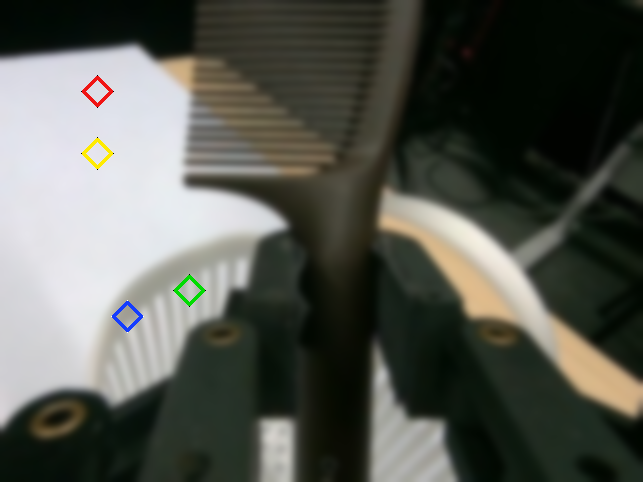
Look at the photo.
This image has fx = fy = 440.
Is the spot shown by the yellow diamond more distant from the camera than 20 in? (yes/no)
No.
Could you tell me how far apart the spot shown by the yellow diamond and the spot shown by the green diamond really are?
8.6 in.
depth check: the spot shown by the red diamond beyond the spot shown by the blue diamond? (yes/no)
Yes.
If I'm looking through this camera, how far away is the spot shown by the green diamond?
6.3 in.
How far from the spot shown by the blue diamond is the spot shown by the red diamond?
12.6 in.
